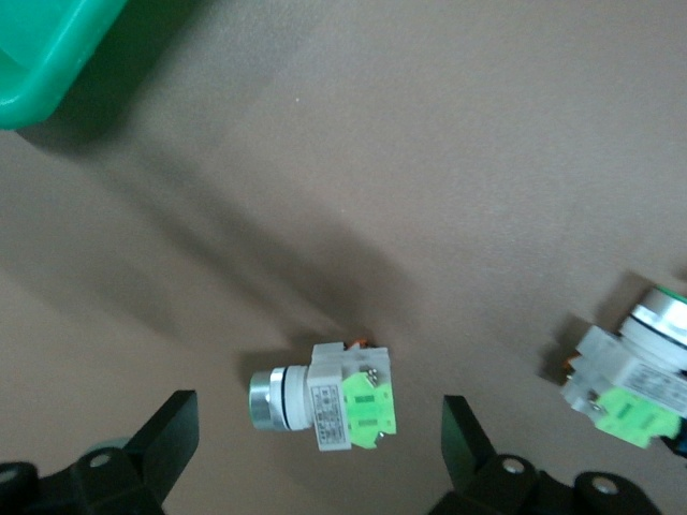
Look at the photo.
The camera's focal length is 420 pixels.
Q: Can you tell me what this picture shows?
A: It shows two push-button style switches with bright green parts lying on a plain surface, with black gripper fingers at the bottom and part of a green plastic object in a corner.
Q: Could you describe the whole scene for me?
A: Two electrical switches with silver collars, pale bodies and bright green blocks lie on a plain greyish-brown surface. The black fingers of a gripper reach in from the bottom edge, and a rounded green plastic corner shows at the top left. Soft shadows fall across the surface.
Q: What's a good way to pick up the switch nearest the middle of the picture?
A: Grip gently across its plastic body.
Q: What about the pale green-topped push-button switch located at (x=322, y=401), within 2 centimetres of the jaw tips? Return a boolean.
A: true
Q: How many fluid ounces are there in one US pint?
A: There are 16 US fluid ounces in one US pint.
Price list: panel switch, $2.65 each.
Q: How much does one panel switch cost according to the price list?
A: One panel switch costs $2.65.
